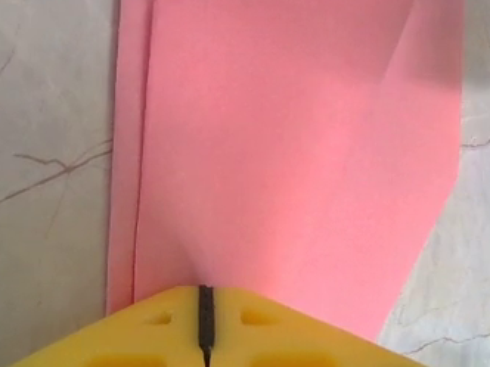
> Based on this wrist cam shot, is the pink paper sheet at x=288, y=70 left of where the TCP is now? Yes or no?
no
> Vertically, in the gripper's view, how far is the pink paper sheet at x=288, y=70 from the jaws' center line in metres? Round it.
up by 0.03 m
